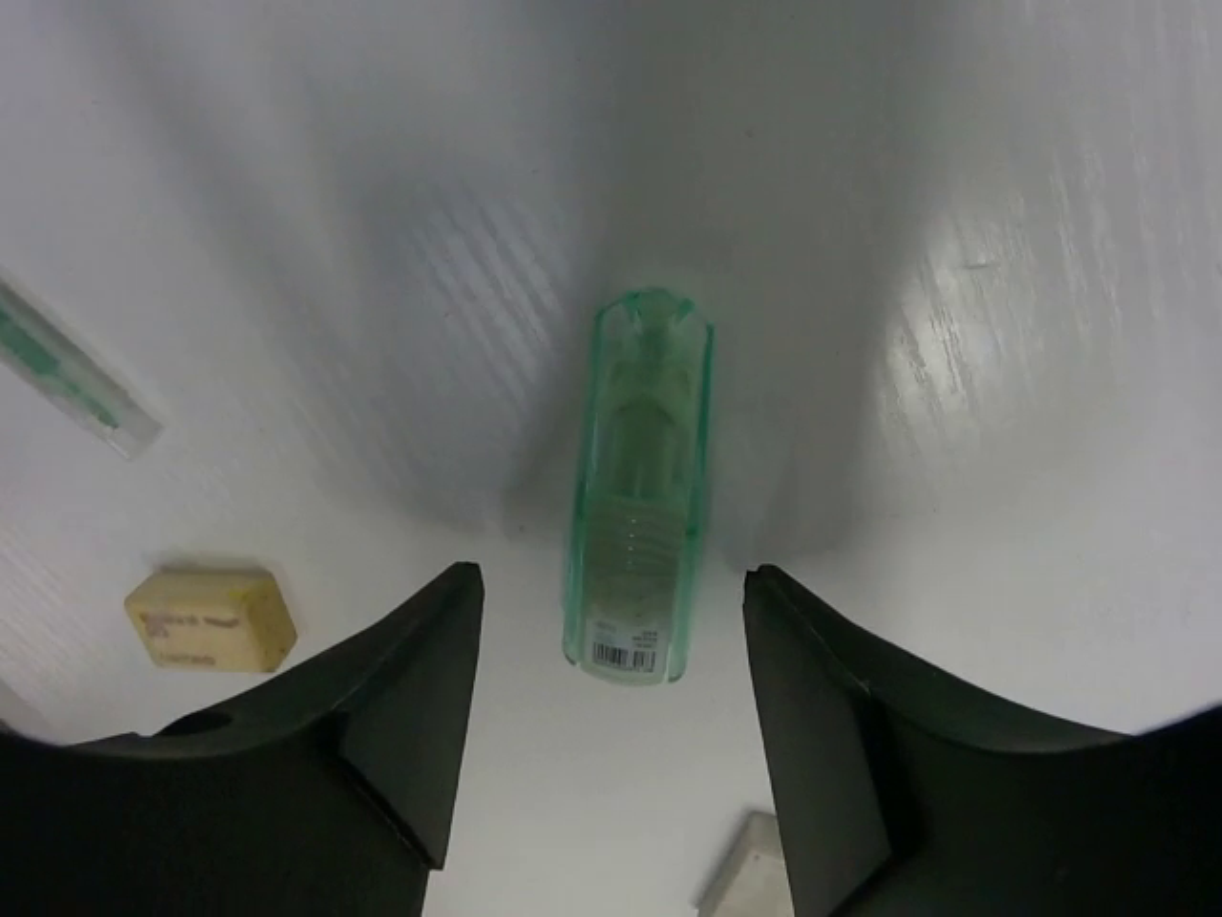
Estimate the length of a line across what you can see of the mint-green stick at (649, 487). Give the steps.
Real size ≈ 2.4 cm
Edges: (578, 478), (705, 494)
Size in pixels = √((705 - 578)² + (494 - 478)²) = 128 px
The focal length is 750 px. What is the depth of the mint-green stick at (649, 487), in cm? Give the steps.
Distance = focal length · real size / size in pixels = 750 · 2.4 / 128 = 14.1 cm
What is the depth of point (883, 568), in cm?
14.8
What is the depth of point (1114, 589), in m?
0.143
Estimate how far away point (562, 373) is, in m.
0.137
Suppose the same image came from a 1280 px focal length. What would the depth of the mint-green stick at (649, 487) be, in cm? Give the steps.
Distance = focal length · real size / size in pixels = 1280 · 2.4 / 128 = 24.0 cm
